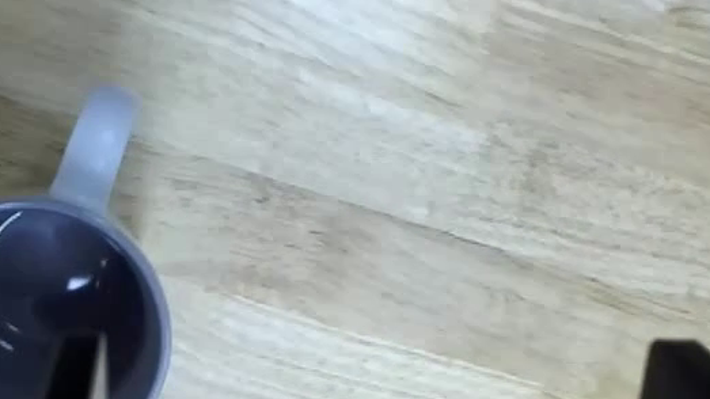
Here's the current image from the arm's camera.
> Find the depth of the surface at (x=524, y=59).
around 433 mm
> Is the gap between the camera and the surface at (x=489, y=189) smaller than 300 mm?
no
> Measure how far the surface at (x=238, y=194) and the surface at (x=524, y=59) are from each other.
around 131 mm
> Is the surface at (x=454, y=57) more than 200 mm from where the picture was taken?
yes
